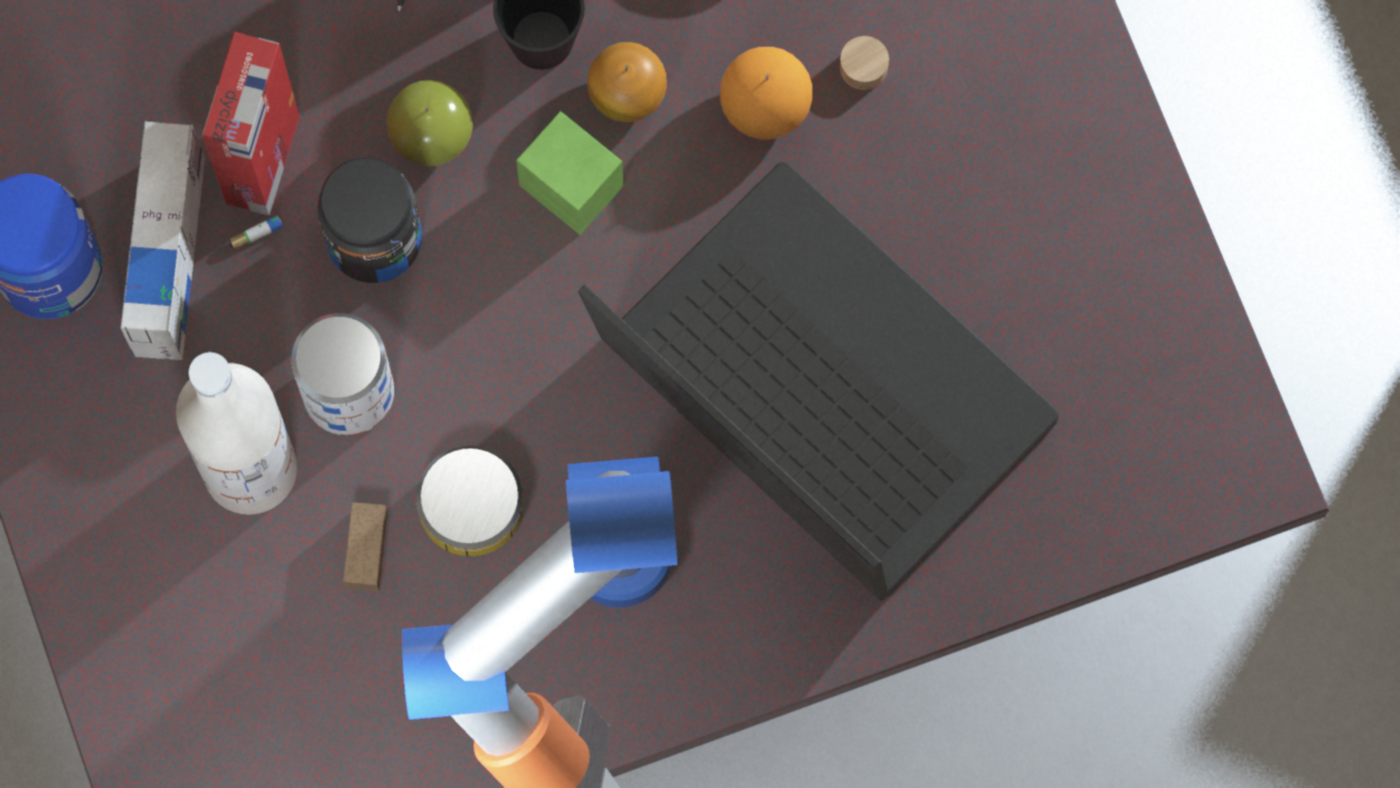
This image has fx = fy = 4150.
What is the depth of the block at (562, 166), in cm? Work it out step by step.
Physical span ~ 8.1 cm
Endpoints: (532, 142), (607, 203)
Apparent span = sqrt((607 - 532)**2 + (203 - 142)**2) = 97 px
Depth = focal length * physical span / apparent span = 4150 * 8.1 / 97 = 346.5 cm
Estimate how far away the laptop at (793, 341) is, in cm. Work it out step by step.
Physical span ~ 31.3 cm
Endpoints: (693, 247), (972, 509)
Apparent span = sqrt((972 - 693)**2 + (509 - 247)**2) = 383 px
Depth = focal length * physical span / apparent span = 4150 * 31.3 / 383 = 339.2 cm
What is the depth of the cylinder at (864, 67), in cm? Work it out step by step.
Physical span ~ 4.5 cm
Endpoints: (864, 36), (864, 89)
Apparent span = 89 - 36 = 53 px
Depth = focal length * physical span / apparent span = 4150 * 4.5 / 53 = 352.4 cm
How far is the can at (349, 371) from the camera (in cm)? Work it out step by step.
Physical span ~ 7.3 cm
Endpoints: (299, 389), (387, 359)
Apparent span = sqrt((387 - 299)**2 + (389 - 359)**2) = 93 px
Depth = focal length * physical span / apparent span = 4150 * 7.3 / 93 = 325.8 cm
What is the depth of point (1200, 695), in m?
4.110
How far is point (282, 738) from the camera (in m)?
3.291
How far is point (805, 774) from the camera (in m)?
4.088
